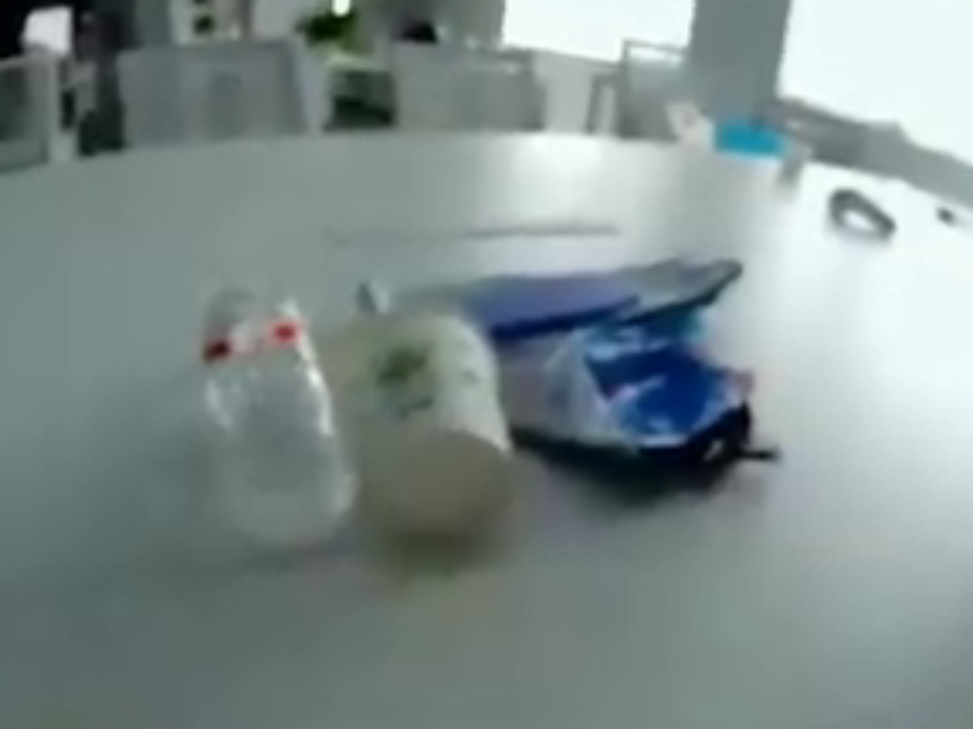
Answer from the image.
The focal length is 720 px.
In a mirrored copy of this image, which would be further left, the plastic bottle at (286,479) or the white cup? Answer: the white cup
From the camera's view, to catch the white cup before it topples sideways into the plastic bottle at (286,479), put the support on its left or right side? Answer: left
